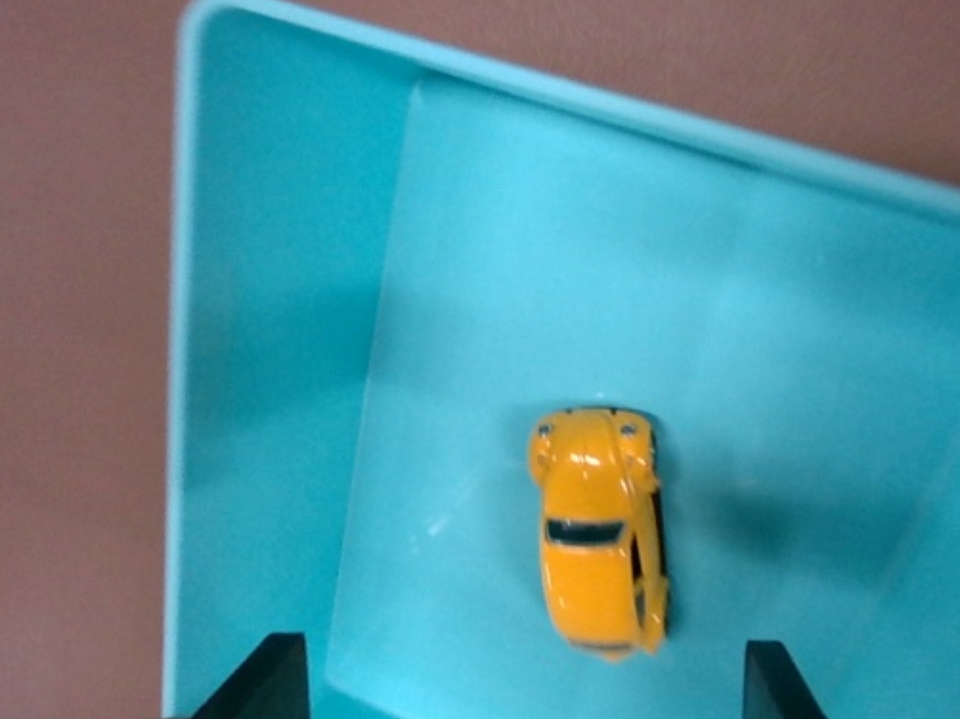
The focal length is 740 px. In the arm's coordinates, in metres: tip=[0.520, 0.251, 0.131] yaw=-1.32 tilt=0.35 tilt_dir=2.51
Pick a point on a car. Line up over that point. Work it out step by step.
Car: at (591, 452)
Where the gripper would land: (629, 479)
Error right in the picture ≈ -0.015 m
Error up in the picture ≈ 0.009 m
Picture right, in the arm's axes = (cos(yaw), sin(yaw)) = (cos(-1.32), sin(-1.32)) = (0.248, -0.969)
Picture up, in the arm's axes = (-sin(yaw), cos(yaw)) = (0.969, 0.248)
Move = error right × picture right + error up × picture up = -0.015 × (0.248, -0.969) + 0.009 × (0.969, 0.248) = (0.005, 0.017) m
Target = tip + move = (0.520, 0.251) + (0.005, 0.017) = (0.525, 0.268) m
Length of the move = √(0.005² + 0.017²) = 0.018 m
Lined up before the move (within 0.02 m)? 0.018 < 0.02, so yes
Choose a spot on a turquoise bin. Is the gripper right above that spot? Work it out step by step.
Turquoise bin: at (905, 383)
Where the gripper would land: (629, 479)
Error right in the picture ≈ 0.091 m
Error up in the picture ≈ 0.037 m
Picture right, in the arm's axes = (cos(yaw), sin(yaw)) = (cos(-1.32), sin(-1.32)) = (0.248, -0.969)
Picture up, in the arm's axes = (-sin(yaw), cos(yaw)) = (0.969, 0.248)
Move = error right × picture right + error up × picture up = 0.091 × (0.248, -0.969) + 0.037 × (0.969, 0.248) = (0.058, -0.079) m
Target = tip + move = (0.520, 0.251) + (0.058, -0.079) = (0.578, 0.172) m
Length of the move = √(0.058² + (-0.079)²) = 0.098 m
Lined up (within 0.02 m)? 0.098 ≥ 0.02, so no
